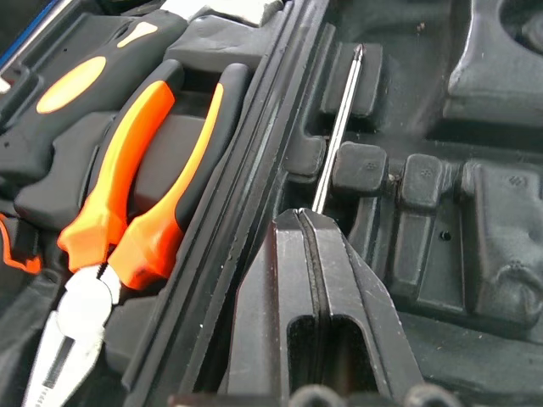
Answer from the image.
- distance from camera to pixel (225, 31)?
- 162 millimetres
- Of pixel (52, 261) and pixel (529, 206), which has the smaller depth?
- pixel (529, 206)
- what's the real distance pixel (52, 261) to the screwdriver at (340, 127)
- 121 millimetres
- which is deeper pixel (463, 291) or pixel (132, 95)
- pixel (132, 95)
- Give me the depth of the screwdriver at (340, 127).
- 127 millimetres
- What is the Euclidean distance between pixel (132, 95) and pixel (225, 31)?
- 56 millimetres
